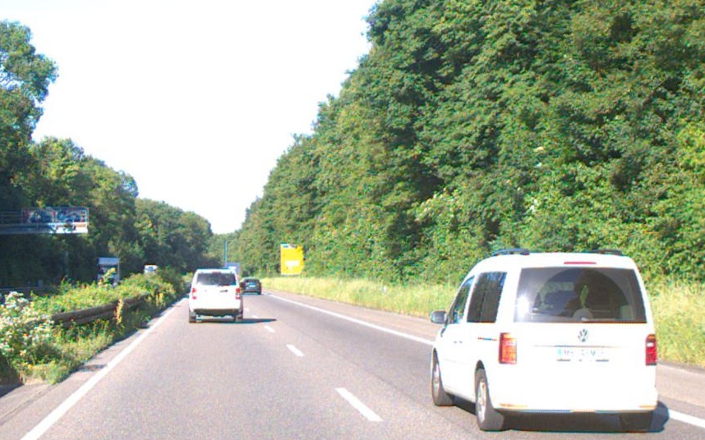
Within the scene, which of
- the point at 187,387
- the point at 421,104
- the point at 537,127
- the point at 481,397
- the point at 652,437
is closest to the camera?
the point at 652,437

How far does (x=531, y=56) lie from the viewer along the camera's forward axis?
54.6 meters

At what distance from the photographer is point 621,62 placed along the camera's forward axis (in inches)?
1640

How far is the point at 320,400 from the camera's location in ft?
54.6

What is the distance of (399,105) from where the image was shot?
6686cm

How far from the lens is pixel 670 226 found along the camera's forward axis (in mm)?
36760

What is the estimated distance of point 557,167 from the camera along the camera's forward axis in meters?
48.0

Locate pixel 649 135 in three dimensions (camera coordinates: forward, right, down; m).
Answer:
(39.41, 8.54, -2.31)

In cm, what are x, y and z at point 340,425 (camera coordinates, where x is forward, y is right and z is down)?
(1379, -13, 204)

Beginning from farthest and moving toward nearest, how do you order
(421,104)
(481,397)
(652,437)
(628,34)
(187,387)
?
(421,104), (628,34), (187,387), (481,397), (652,437)

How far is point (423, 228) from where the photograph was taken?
70926 mm

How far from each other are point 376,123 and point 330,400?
5864 cm

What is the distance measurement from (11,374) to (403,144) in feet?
163

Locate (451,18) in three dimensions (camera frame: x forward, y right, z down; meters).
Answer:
(56.82, 4.10, -8.08)

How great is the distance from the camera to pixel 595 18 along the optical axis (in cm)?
4025

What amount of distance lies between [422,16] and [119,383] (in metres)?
47.7

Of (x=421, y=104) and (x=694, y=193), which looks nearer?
(x=694, y=193)

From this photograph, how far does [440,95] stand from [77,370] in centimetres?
4543

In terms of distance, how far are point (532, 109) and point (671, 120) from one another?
46.5 ft

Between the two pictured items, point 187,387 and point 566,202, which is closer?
point 187,387

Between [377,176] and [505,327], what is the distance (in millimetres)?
59508

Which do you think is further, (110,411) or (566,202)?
(566,202)

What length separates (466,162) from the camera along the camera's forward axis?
212 feet
